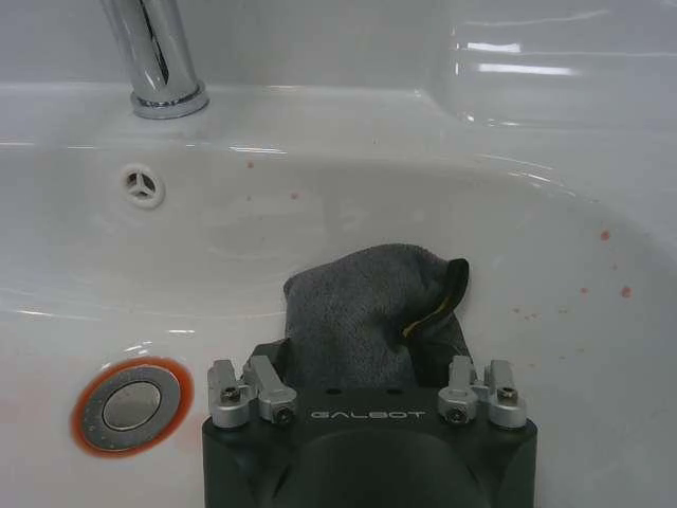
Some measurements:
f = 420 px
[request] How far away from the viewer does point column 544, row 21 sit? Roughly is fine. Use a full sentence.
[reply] The z-distance from the camera to point column 544, row 21 is 257 millimeters.
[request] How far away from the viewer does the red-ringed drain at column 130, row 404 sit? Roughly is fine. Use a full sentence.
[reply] The z-distance from the camera to the red-ringed drain at column 130, row 404 is 261 millimeters.
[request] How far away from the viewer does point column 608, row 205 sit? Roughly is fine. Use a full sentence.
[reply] The z-distance from the camera to point column 608, row 205 is 193 millimeters.
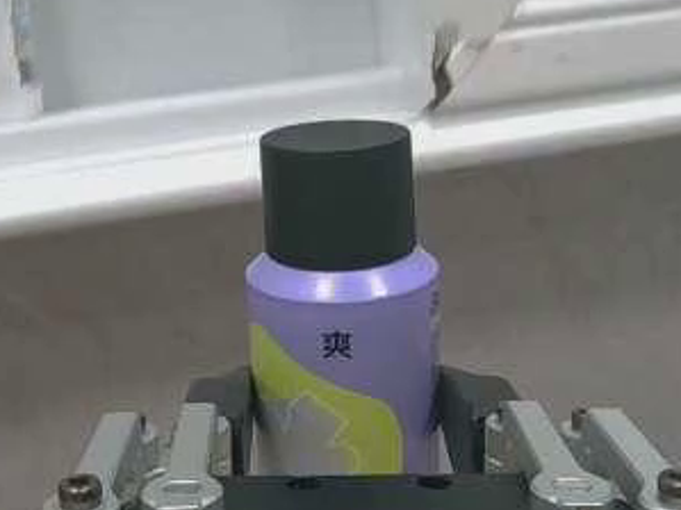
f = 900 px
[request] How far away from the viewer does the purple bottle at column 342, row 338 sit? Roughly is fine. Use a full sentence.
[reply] The z-distance from the camera to the purple bottle at column 342, row 338 is 195 millimeters.
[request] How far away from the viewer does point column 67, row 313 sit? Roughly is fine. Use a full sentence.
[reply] The z-distance from the camera to point column 67, row 313 is 491 millimeters.
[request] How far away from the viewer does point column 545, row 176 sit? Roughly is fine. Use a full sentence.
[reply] The z-distance from the camera to point column 545, row 176 is 534 millimeters.
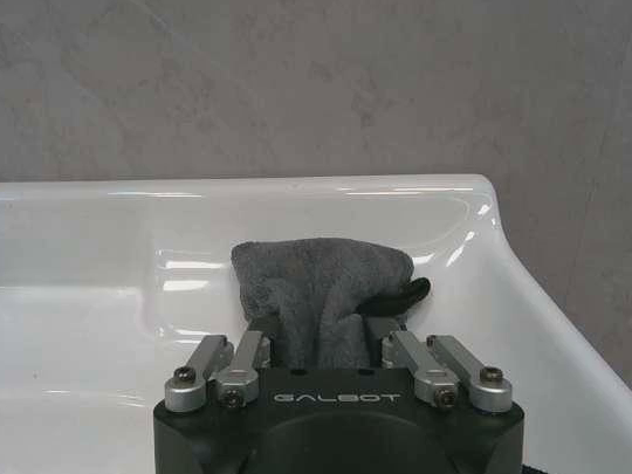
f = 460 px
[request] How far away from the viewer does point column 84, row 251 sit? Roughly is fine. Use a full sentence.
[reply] The z-distance from the camera to point column 84, row 251 is 292 millimeters.
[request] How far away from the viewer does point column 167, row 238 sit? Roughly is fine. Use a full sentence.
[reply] The z-distance from the camera to point column 167, row 238 is 287 millimeters.
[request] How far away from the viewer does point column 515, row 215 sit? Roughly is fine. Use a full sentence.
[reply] The z-distance from the camera to point column 515, row 215 is 323 millimeters.
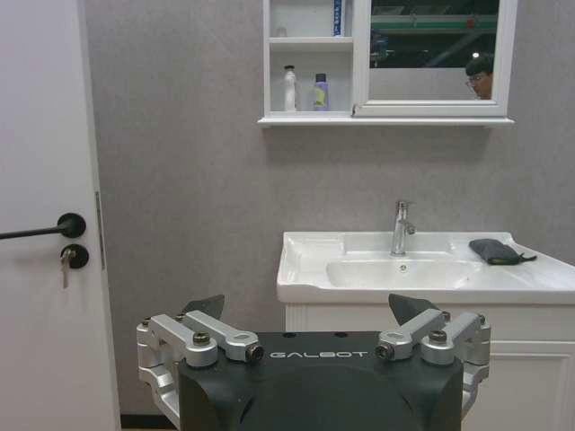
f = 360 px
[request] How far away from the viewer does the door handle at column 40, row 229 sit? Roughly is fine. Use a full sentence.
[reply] The z-distance from the camera to the door handle at column 40, row 229 is 690 millimeters.
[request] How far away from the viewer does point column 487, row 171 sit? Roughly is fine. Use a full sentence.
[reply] The z-distance from the camera to point column 487, row 171 is 1220 millimeters.
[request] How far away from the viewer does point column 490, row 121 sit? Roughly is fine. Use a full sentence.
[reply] The z-distance from the camera to point column 490, row 121 is 1082 millimeters.
